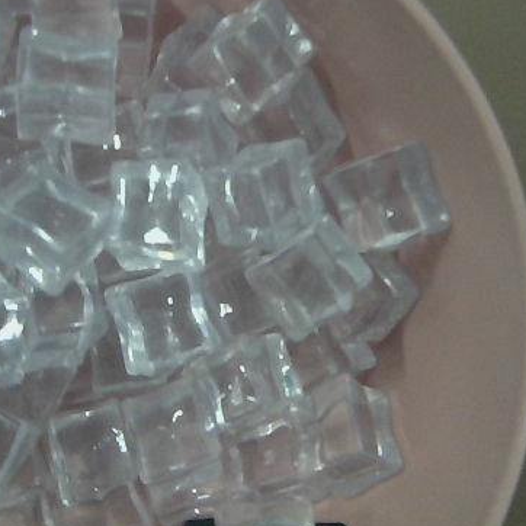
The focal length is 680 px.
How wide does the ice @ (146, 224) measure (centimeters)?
around 2.5cm
